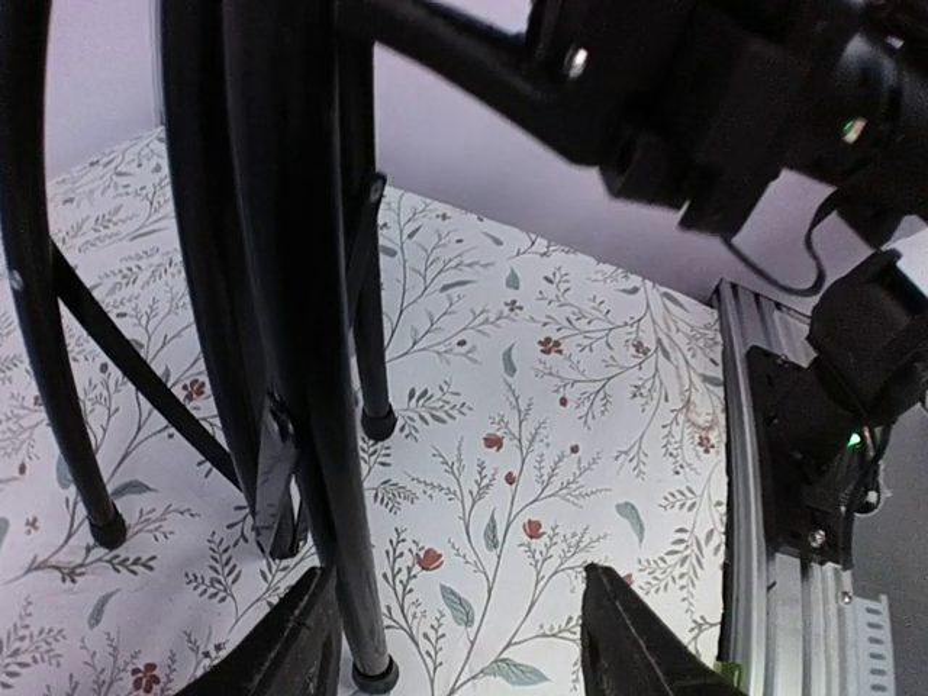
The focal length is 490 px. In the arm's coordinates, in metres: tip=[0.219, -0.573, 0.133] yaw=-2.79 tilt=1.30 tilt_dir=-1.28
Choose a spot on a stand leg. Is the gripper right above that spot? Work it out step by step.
Stand leg: at (39, 271)
Going straight down, the gripper lands at: (405, 681)
Gap right in the picture ≈ -0.116 m
Gap up in the picture ≈ 0.047 m
Picture right, in the arm's axes = (cos(yaw), sin(yaw)) = (cos(-2.79), sin(-2.79)) = (-0.939, -0.344)
Picture up, in the arm's axes = (-sin(yaw), cos(yaw)) = (0.344, -0.939)
Move = gap right × picture right + gap up × picture up = -0.116 × (-0.939, -0.344) + 0.047 × (0.344, -0.939) = (0.125, -0.004) m
Target = tip + move = (0.219, -0.573) + (0.125, -0.004) = (0.344, -0.577) m
Length of the move = √(0.125² + (-0.004)²) = 0.125 m
Lined up (within 0.02 m)? 0.125 ≥ 0.02, so no
